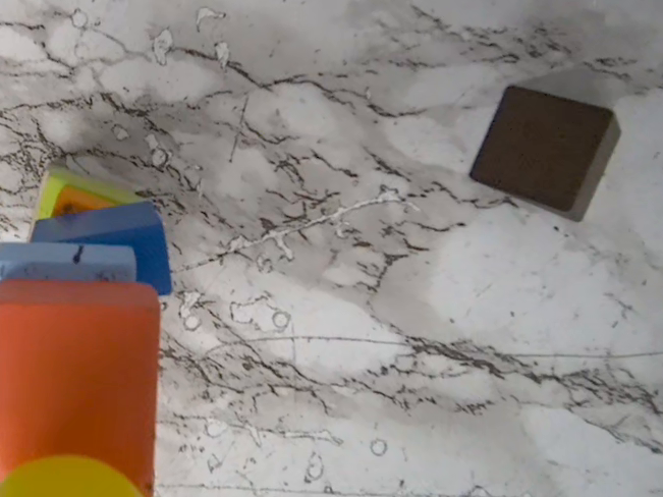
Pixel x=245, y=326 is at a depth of 23.3cm.
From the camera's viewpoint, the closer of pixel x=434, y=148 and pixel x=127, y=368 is pixel x=127, y=368.
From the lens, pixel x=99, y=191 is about 18.1cm away.
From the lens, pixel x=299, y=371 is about 24.2cm away.
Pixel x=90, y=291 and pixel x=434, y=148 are 14.8cm apart.
